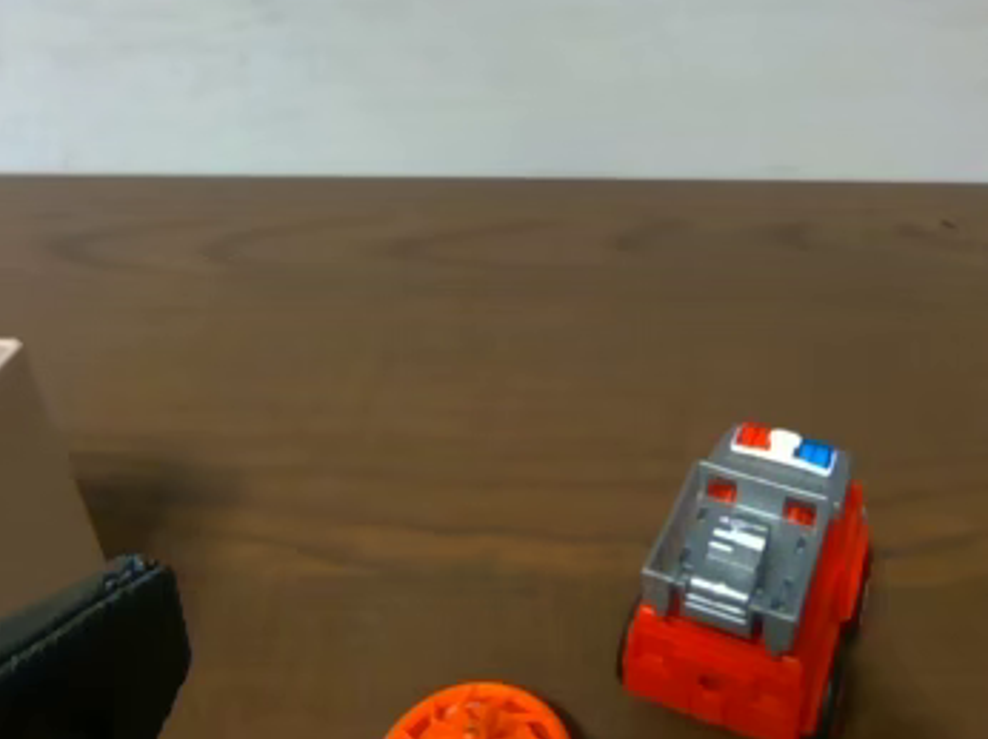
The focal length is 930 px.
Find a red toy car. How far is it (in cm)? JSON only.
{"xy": [741, 626], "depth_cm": 22.8}
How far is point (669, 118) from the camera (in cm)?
58.5
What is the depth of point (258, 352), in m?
0.438
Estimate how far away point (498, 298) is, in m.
0.480
